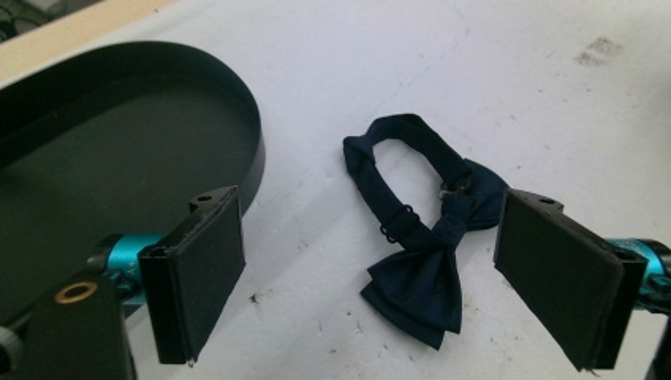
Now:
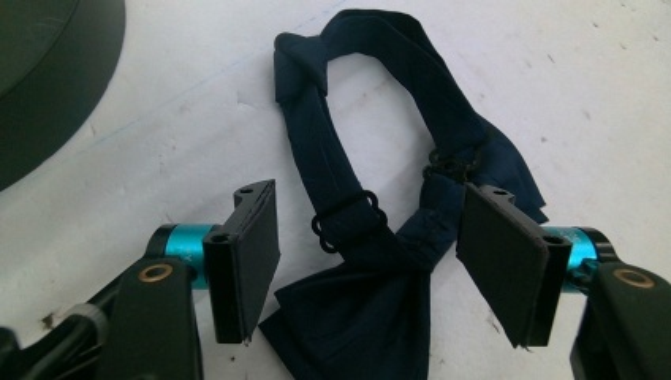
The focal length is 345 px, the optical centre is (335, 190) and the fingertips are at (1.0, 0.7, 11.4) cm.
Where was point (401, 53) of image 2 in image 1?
[412, 133]
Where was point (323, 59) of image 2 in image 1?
[370, 145]
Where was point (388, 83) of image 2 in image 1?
[409, 152]
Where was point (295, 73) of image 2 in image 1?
[356, 155]
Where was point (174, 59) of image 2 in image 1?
[291, 160]
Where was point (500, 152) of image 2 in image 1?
[485, 177]
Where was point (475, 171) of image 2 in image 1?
[470, 190]
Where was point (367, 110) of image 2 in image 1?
[400, 168]
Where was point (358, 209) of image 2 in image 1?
[403, 215]
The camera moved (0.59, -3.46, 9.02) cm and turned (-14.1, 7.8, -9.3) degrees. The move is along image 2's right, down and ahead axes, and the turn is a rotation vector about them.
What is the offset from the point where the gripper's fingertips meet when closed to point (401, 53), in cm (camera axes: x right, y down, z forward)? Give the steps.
In image 1: (412, 133)
Lens distortion: small
Corrected for the turn = (412, 133) rotated by (14.1, -7.8, 9.3) degrees = (383, 53)
Disparity in x = 383 - 401 = -18 px
Pixels from centre = 383 - 335 = 48 px
Depth = (focal length * move right - pixels from centre * move ahead) / disparity = (345 * 0.59 - 48 * 9.02) / (-18) = (203.55 - 432.96) / (-18) = -229.41 / (-18) = 12.7 cm
Right of the camera = (x - centre x) * depth / focal length = (401 - 335) * 12.7 / 345 = 2.4 cm
Down from the camera = (y - centre y) * depth / focal length = (53 - 190) * 12.7 / 345 = -5.0 cm
Offset = (right, down, depth) - fingertips = (2.4, -5.0, 12.7) - (1.0, 0.7, 11.4) = (1.4, -5.7, 1.3) cm
Between the fingers? no
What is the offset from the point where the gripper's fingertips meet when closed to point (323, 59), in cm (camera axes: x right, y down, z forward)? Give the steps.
In image 1: (370, 145)
Lens distortion: small
Corrected for the turn = (370, 145) rotated by (14.1, -7.8, 9.3) degrees = (338, 58)
Disparity in x = 338 - 323 = 15 px
Pixels from centre = 338 - 335 = 3 px
Depth = (focal length * move right - pixels from centre * move ahead) / disparity = (345 * 0.59 - 3 * 9.02) / 15 = (203.55 - 27.06) / 15 = 176.49 / 15 = 11.8 cm
Right of the camera = (x - centre x) * depth / focal length = (323 - 335) * 11.8 / 345 = -0.4 cm
Down from the camera = (y - centre y) * depth / focal length = (59 - 190) * 11.8 / 345 = -4.5 cm
Offset = (right, down, depth) - fingertips = (-0.4, -4.5, 11.8) - (1.0, 0.7, 11.4) = (-1.4, -5.2, 0.4) cm
Between the fingers? no
